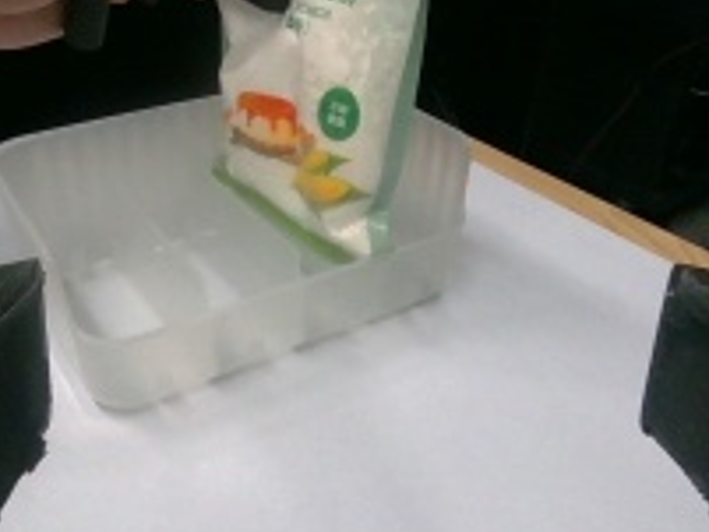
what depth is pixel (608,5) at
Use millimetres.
Pixel (608,5) sits about 1592 millimetres away.

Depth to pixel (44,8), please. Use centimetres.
Around 41.7 centimetres.

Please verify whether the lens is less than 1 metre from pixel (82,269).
yep

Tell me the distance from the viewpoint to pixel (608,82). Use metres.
It's about 1.658 metres away.

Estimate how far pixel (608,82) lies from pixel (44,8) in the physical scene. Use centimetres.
Somewhere around 144.2 centimetres.

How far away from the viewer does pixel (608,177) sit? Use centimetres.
Pixel (608,177) sits about 174.2 centimetres away.

